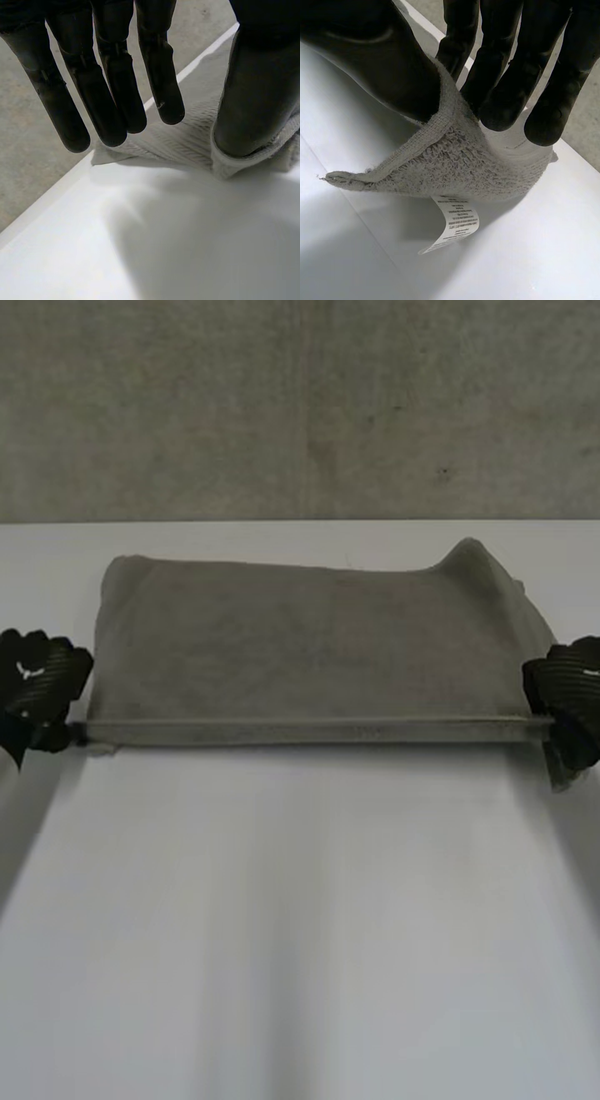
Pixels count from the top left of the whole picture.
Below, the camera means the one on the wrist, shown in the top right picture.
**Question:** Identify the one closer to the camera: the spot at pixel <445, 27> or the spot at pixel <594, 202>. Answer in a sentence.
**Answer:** Measured from the camera, the closer of the spot at pixel <445, 27> and the spot at pixel <594, 202> is the spot at pixel <594, 202>.

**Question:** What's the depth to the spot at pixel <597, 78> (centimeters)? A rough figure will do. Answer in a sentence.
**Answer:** By my estimate, the spot at pixel <597, 78> is 52 centimeters from the camera.

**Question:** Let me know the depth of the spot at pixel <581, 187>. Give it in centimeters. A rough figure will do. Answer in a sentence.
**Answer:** The spot at pixel <581, 187> appears at a camera distance of 45 centimeters.

